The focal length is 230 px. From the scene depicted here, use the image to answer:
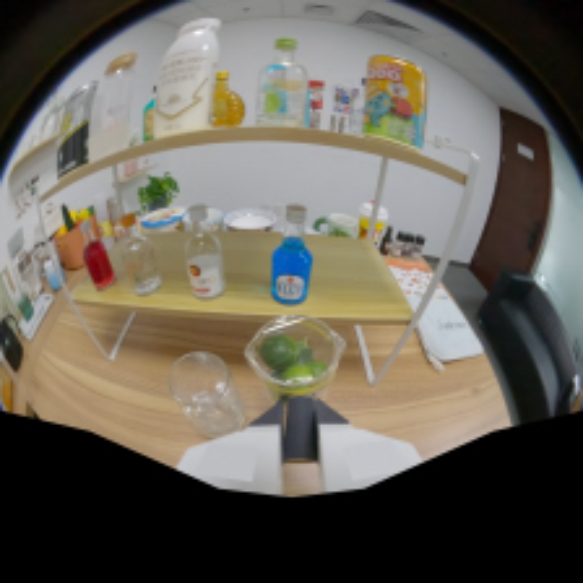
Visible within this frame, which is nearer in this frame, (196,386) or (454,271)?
(196,386)

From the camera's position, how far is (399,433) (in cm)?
26.7

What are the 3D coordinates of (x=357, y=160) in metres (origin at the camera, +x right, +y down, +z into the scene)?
(0.573, -1.154, 1.667)

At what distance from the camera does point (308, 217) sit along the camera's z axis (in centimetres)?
202.8

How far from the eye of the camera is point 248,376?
0.338 meters

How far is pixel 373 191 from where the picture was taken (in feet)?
6.057

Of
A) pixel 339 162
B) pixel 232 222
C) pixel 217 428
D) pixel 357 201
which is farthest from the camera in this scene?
pixel 357 201

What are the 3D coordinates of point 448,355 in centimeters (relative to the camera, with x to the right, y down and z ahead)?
(31.3, 12.4, 36.0)

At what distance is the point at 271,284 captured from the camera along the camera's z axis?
23.9cm

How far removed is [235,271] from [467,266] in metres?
3.133

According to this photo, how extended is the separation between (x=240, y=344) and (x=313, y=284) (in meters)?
0.192

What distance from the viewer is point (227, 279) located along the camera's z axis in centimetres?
26.6

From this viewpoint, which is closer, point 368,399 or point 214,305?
point 214,305

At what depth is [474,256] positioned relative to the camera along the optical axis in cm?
215.0

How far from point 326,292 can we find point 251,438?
0.198 meters

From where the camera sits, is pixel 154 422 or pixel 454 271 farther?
pixel 454 271

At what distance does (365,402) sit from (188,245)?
32.4 cm

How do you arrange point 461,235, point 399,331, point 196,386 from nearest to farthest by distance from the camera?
point 196,386
point 399,331
point 461,235

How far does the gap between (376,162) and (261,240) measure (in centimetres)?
187.8

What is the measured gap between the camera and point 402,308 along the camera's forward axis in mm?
247

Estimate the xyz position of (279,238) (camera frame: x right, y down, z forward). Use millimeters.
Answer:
(-19, -88, 358)

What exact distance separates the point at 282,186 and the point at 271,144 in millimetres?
394

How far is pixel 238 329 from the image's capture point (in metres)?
0.412
